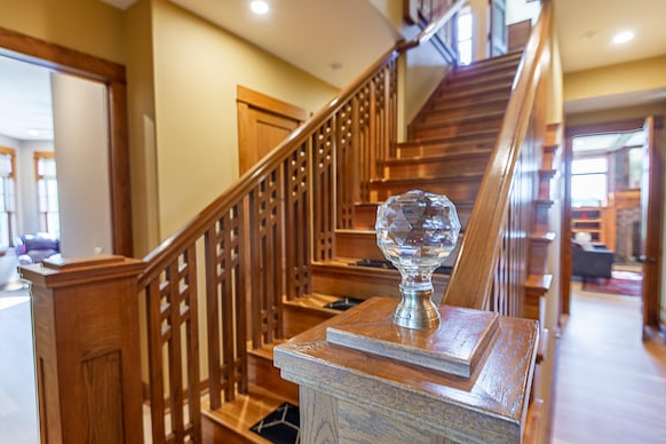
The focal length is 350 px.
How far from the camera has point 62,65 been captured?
2036mm

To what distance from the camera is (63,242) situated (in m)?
3.12

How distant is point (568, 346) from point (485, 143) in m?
2.49

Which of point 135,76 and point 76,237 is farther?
point 76,237

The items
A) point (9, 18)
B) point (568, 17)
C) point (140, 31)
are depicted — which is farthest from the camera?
point (568, 17)

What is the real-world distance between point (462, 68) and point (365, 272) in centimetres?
321

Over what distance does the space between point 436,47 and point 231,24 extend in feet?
7.05

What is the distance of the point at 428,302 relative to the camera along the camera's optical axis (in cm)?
59

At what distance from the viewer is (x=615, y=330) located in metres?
3.95

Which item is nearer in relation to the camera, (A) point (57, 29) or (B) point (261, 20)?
(A) point (57, 29)

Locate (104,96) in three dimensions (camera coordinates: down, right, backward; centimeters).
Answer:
(-81, -147, -232)

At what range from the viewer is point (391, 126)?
294 centimetres

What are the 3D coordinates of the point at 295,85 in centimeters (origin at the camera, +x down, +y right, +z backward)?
(-125, -34, -326)

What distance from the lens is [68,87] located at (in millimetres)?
2926

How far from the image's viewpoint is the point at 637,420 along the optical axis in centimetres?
231

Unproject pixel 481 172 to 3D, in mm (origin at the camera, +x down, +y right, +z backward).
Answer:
(-319, 955, -2254)

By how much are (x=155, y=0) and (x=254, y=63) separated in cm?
81

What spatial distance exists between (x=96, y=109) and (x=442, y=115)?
9.37 feet

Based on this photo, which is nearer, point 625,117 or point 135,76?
point 135,76

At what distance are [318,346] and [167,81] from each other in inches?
88.2

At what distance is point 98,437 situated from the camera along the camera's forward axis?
110 cm

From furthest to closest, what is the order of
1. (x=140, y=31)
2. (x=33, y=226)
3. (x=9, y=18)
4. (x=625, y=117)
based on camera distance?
(x=33, y=226)
(x=625, y=117)
(x=140, y=31)
(x=9, y=18)

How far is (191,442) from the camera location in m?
1.51
